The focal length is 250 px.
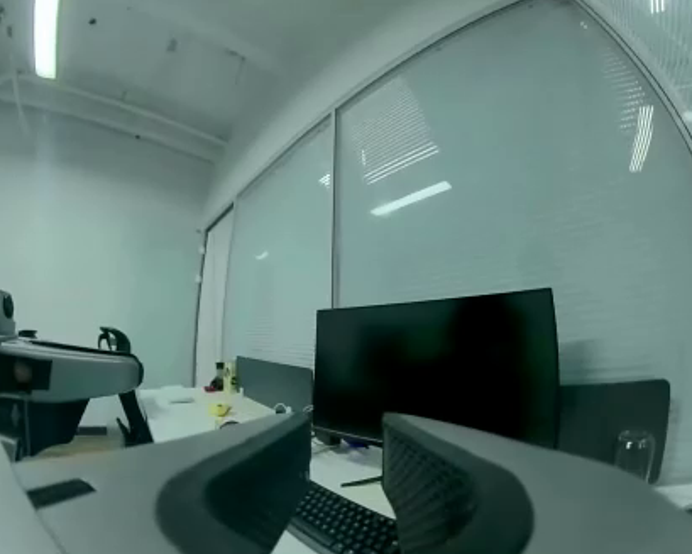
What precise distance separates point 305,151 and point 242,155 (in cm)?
120.0

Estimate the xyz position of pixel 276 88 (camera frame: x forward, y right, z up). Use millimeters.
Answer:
(2094, -654, 1805)

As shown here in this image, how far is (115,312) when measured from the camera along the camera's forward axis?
2.10 metres

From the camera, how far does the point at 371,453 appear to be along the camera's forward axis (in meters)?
0.71

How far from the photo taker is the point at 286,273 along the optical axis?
137.2 cm

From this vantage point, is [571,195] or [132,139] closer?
[571,195]

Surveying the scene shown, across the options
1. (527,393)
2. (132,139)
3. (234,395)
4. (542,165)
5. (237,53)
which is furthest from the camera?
(132,139)

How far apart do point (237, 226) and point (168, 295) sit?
1.32m

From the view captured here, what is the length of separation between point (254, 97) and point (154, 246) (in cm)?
203.7

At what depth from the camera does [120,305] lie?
2152 mm

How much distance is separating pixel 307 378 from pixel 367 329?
1.687ft

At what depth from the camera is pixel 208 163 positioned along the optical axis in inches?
121.81

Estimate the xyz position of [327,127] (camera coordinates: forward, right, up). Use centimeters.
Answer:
(137.7, -10.6, 87.3)

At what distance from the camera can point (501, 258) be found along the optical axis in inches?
25.29

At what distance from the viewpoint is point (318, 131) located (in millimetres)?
1432

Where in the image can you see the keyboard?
[346,527]

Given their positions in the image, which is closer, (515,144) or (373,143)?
(515,144)

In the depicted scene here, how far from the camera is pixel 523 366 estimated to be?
0.45 metres
